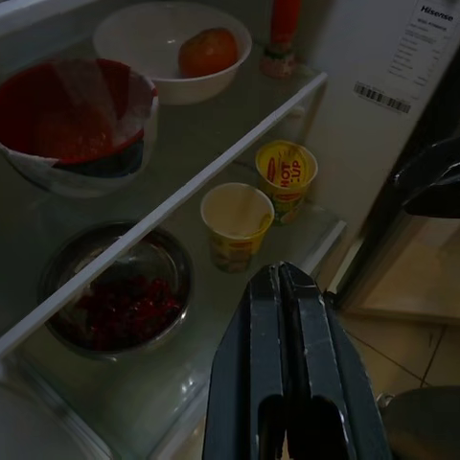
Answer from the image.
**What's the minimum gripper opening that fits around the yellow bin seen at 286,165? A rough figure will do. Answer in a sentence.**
I'd say 0.09 metres.

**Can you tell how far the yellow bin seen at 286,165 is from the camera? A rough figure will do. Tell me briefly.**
Somewhere near 0.60 metres.

